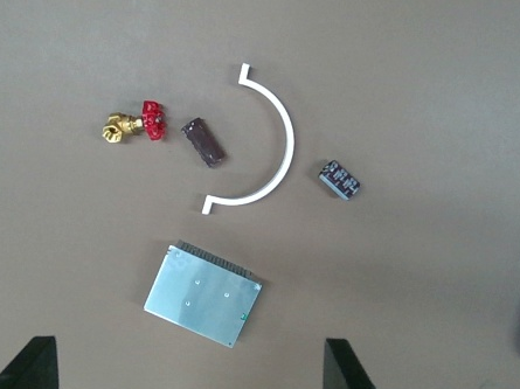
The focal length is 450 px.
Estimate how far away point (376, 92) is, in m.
0.575
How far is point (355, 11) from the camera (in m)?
0.562
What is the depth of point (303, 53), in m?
0.574
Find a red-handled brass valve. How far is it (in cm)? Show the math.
Location: (119, 125)
Opposite edges: (107, 122), (164, 119)
Apparent size = √((164 - 107)² + (122 - 119)²) = 57 px
Real size ≈ 7.4 cm
Depth = focal length · real size / apparent size = 450 · 7.4 / 57 = 58.4 cm
